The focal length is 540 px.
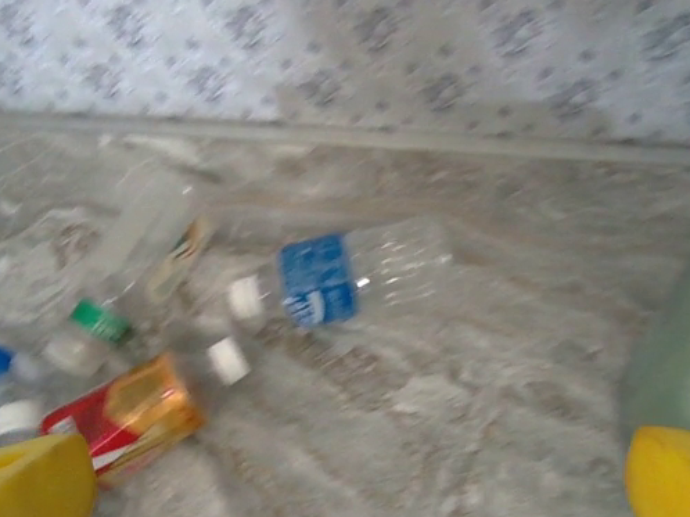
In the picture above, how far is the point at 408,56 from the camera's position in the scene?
18.48 inches

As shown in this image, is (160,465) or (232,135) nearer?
(160,465)

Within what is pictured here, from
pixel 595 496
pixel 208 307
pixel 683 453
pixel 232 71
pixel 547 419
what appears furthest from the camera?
pixel 232 71

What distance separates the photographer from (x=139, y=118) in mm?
583

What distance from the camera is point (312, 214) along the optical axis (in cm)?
48.3

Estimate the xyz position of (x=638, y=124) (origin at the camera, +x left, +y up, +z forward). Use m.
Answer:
(-0.269, 0.124, 0.487)

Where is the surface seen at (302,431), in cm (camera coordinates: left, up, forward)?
(3.0, -12.2, 38.3)

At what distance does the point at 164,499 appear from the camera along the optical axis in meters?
0.369

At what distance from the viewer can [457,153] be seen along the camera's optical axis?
1.660 ft

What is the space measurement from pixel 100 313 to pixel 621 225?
0.418 meters

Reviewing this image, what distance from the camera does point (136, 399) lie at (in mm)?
347

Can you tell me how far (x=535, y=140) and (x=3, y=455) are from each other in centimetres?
51.0

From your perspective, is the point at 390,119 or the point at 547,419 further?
the point at 390,119

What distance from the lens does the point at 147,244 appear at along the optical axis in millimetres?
410

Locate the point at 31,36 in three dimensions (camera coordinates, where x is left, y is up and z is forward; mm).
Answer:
(303, 214, 521)

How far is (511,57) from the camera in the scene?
451mm

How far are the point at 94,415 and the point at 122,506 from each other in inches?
2.92

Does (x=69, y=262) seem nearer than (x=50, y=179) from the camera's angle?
Yes

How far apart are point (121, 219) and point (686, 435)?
422mm

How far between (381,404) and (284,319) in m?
0.102

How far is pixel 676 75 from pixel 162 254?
0.441 meters

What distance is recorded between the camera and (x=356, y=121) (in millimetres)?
545

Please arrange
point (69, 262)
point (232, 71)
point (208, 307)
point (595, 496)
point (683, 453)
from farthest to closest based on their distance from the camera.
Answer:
point (232, 71) > point (69, 262) > point (208, 307) > point (595, 496) > point (683, 453)
